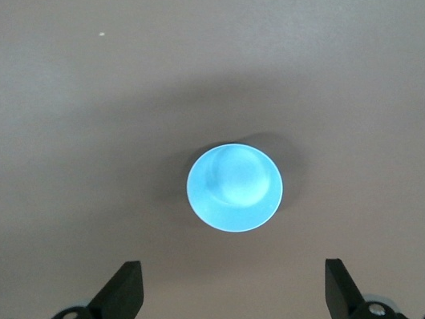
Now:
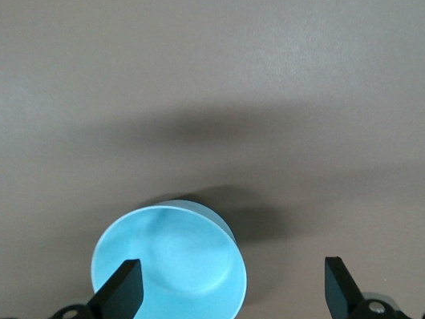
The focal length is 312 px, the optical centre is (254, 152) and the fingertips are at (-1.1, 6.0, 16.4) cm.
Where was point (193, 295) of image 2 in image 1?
[243, 206]
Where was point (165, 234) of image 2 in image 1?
[224, 167]
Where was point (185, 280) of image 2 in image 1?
[238, 196]
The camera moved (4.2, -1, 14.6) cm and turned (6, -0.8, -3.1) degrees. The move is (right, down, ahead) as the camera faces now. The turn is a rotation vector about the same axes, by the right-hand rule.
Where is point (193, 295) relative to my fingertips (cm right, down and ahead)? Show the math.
Same point in image 1: (243, 206)
Lens distortion: small
With the camera's turn undone = (243, 206) rotated by (-6, 0.8, 3.1) degrees = (243, 240)
Disparity in y = 240 - 295 = -55 px
Pixels from centre = 240 - 152 = 88 px
Depth = (focal length · move down - pixels from centre · move ahead) / disparity = (312 · (-1) - 88 · 14.6) / (-55) = (-312 - 1284.8) / (-55) = -1596.8 / (-55) = 29.0 cm
Right of the camera ≈ -5.7 cm
Down from the camera ≈ 13.4 cm
Offset = (right, down, depth) - fingertips = (-5.7, 13.4, 29.0) - (-1.1, 6.0, 16.4) = (-4.6, 7.4, 12.6) cm
Between the fingers? no
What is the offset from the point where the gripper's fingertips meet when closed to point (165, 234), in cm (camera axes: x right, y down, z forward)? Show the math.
Same point in image 1: (224, 167)
Lens distortion: small
With the camera's turn undone = (224, 167) rotated by (-6, 0.8, 3.1) degrees = (226, 198)
Disparity in x = 226 - 165 = 61 px
Pixels from centre = 226 - 254 = -28 px
Depth = (focal length · move right - pixels from centre · move ahead) / disparity = (312 · 4.2 - (-28) · 14.6) / 61 = (1310.4 - (-408.8)) / 61 = 1719.2 / 61 = 28.2 cm
Right of the camera = (x - centre x) · depth / focal length = (165 - 254) · 28.2 / 312 = -8.0 cm
Down from the camera = (y - centre y) · depth / focal length = (234 - 152) · 28.2 / 312 = 7.4 cm
Offset = (right, down, depth) - fingertips = (-8.0, 7.4, 28.2) - (-1.1, 6.0, 16.4) = (-6.9, 1.4, 11.8) cm
Between the fingers? no
